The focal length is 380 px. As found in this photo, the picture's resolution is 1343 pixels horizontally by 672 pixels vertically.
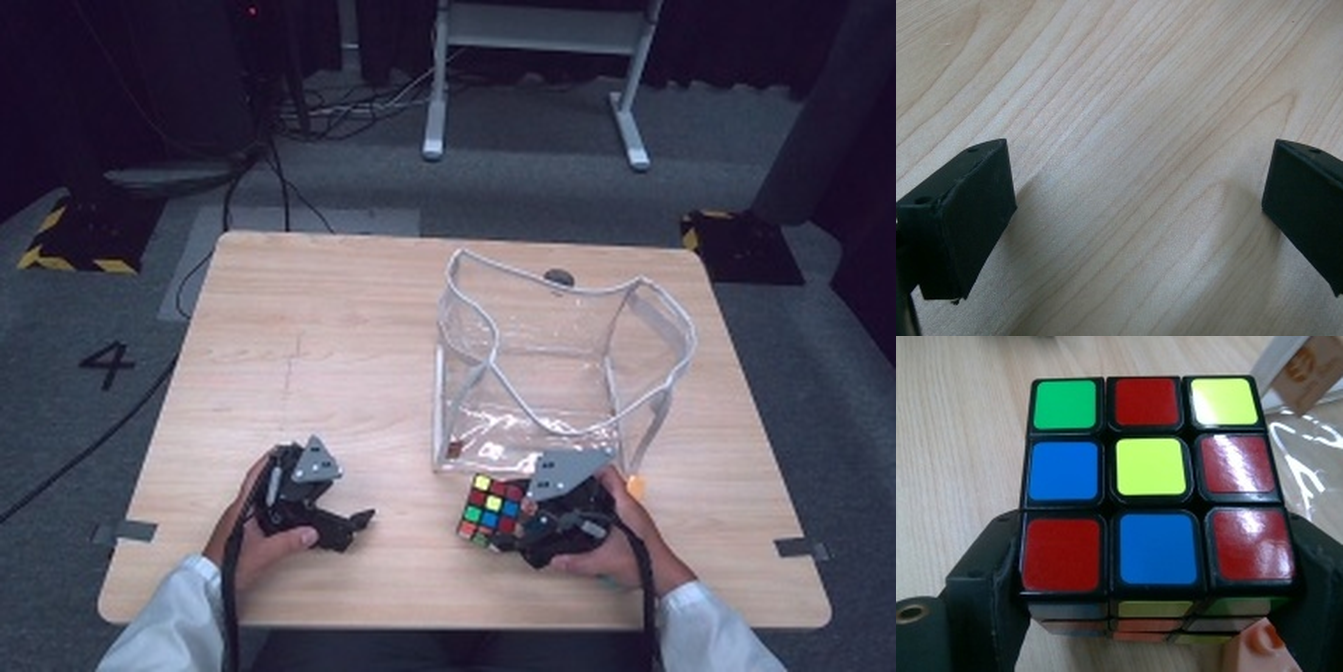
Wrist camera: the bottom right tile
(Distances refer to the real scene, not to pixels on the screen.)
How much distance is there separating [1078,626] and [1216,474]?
4.7 centimetres

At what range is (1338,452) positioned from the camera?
17.2 cm

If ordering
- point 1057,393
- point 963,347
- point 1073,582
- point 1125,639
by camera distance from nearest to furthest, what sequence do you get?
point 1073,582 < point 1057,393 < point 1125,639 < point 963,347

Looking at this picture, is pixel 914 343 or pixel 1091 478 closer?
pixel 1091 478

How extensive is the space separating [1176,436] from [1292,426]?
11.3 centimetres

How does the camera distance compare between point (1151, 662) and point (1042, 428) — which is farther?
point (1151, 662)

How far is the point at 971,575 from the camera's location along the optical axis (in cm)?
6.6

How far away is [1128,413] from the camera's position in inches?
3.55

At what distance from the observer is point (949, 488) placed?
15.9cm

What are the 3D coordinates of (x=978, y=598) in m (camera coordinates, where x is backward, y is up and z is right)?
(-0.064, -0.016, -0.024)

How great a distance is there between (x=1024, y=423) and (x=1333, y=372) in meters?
0.12

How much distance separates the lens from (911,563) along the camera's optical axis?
14.3 centimetres

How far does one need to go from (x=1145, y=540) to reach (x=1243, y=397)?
4.4 centimetres

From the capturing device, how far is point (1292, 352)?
139mm

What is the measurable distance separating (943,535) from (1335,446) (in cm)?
17.2

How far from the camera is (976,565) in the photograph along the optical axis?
2.71 inches

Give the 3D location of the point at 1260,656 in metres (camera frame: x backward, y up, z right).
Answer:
(-0.112, -0.045, 0.041)

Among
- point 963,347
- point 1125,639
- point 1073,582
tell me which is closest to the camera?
point 1073,582

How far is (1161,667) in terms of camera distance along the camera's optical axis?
5.07 inches

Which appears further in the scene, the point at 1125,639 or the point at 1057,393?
the point at 1125,639

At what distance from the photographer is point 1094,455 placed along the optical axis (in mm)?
85

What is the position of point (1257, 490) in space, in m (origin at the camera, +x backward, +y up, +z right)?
(-0.081, 0.003, 0.029)
